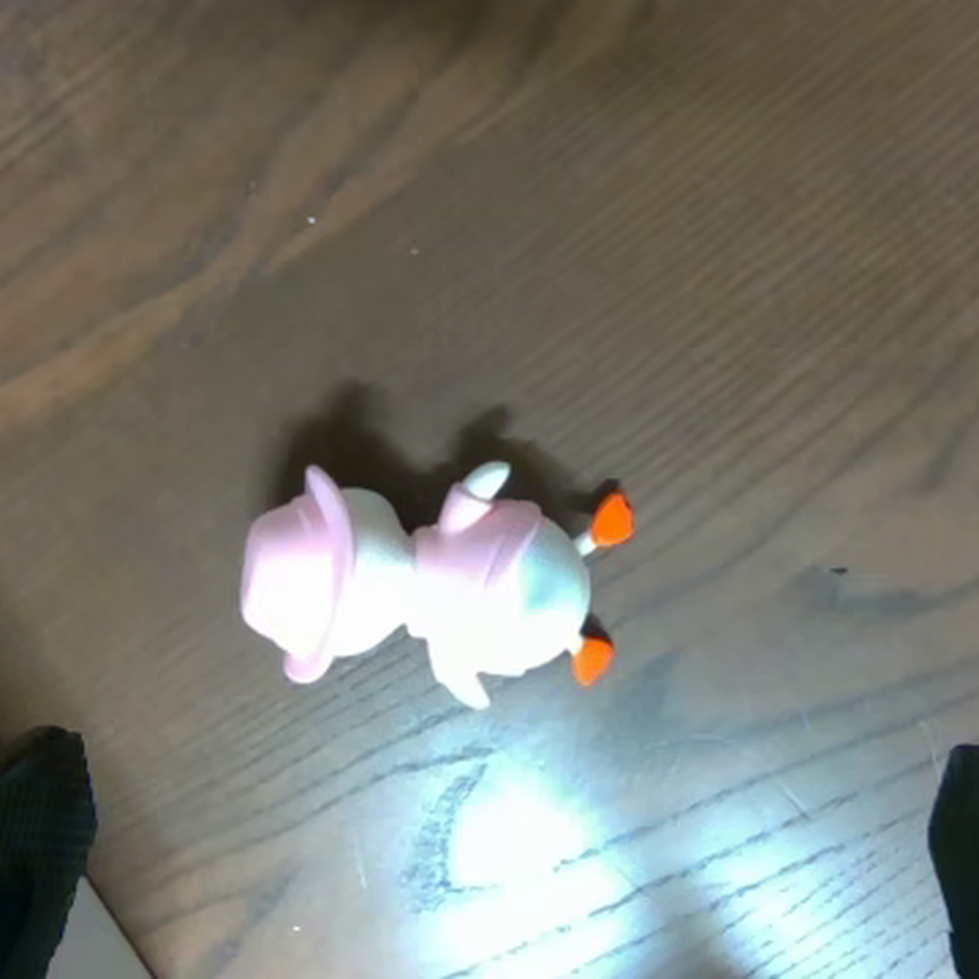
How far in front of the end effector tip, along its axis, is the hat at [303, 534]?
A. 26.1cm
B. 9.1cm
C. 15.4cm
C
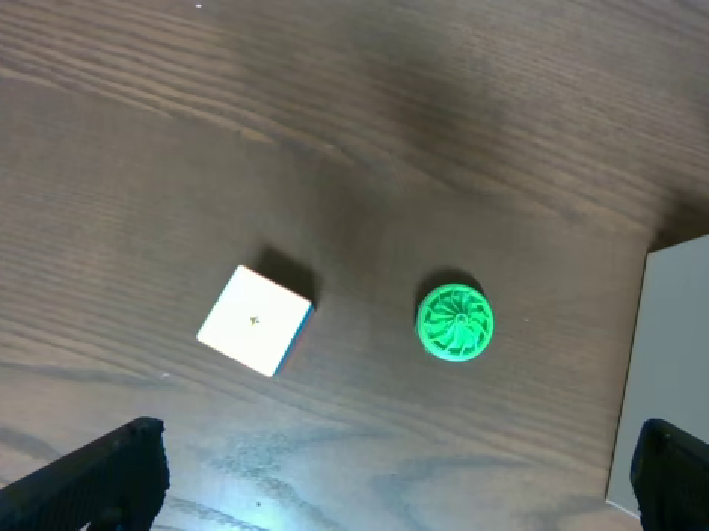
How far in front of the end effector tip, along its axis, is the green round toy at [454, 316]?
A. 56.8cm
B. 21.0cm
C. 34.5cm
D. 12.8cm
B
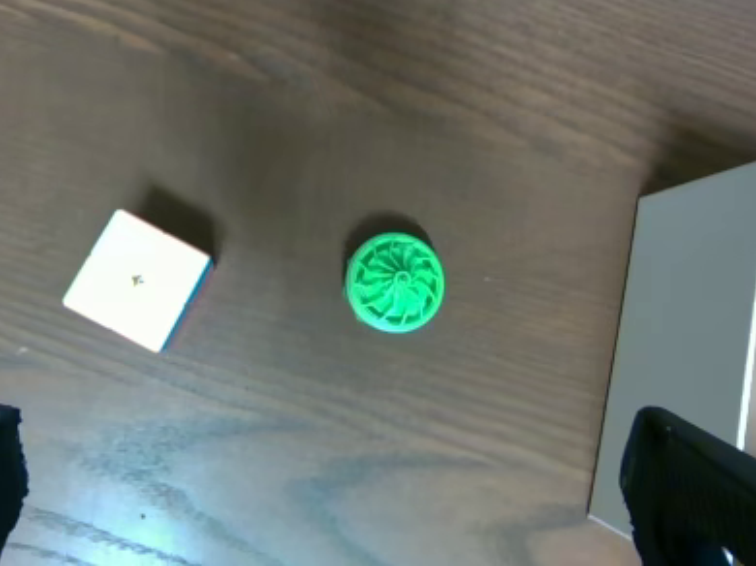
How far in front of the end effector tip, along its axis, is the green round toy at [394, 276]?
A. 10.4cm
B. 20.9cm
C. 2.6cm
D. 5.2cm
B
